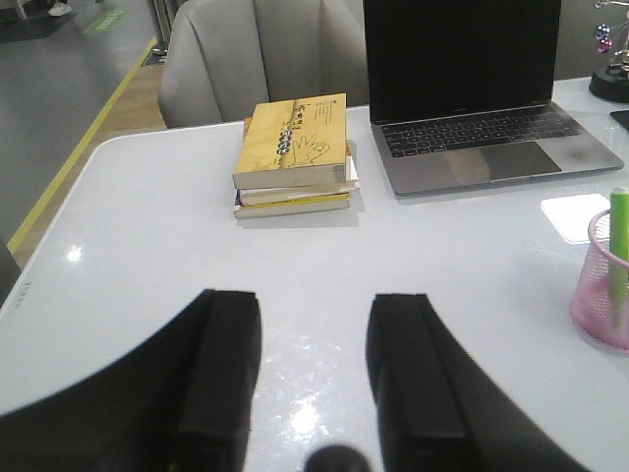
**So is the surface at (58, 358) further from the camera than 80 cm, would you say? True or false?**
False.

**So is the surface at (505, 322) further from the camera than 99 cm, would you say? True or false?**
False.

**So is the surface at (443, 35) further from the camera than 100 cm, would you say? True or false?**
False.

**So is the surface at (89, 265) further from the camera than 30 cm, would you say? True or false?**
True.

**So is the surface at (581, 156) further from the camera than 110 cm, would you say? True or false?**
False.

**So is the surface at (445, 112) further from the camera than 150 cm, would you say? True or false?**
False.

